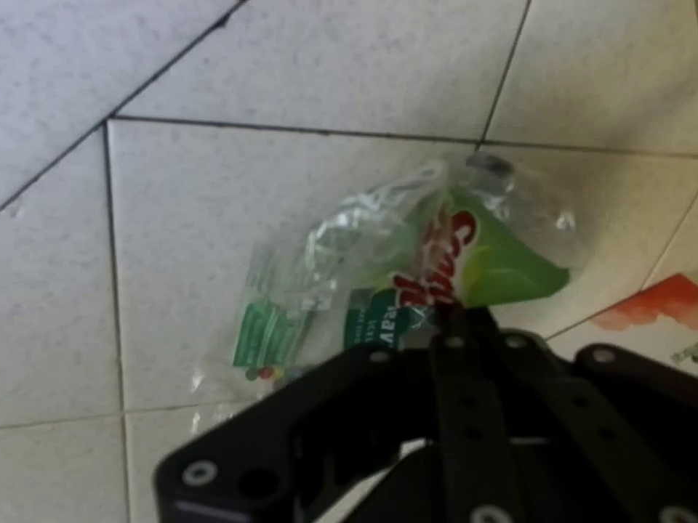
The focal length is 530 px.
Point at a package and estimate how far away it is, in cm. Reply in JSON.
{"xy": [454, 234], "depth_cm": 15.2}
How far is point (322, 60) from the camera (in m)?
0.139
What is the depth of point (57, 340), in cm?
16.2
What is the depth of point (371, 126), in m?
0.154
